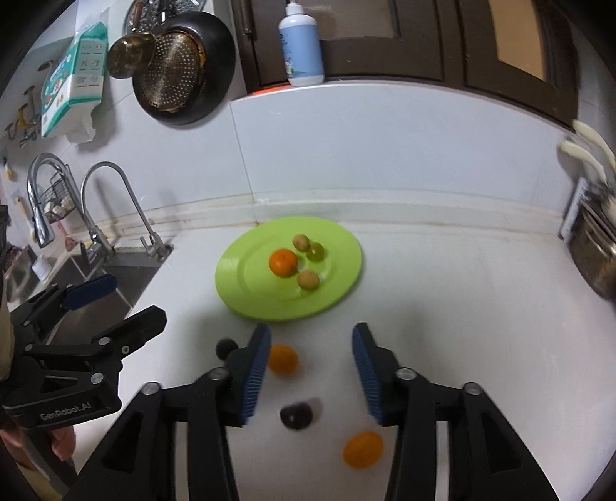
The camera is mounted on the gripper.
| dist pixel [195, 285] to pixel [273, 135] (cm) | 28.4 |
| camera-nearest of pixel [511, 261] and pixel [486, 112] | pixel [486, 112] |
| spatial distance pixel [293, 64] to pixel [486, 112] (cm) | 32.1 |
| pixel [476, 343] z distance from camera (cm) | 22.7 |
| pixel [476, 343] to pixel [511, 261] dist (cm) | 20.2 |
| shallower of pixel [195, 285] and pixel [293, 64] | pixel [293, 64] |
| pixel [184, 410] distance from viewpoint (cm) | 6.0 |
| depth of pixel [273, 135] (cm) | 35.3 |
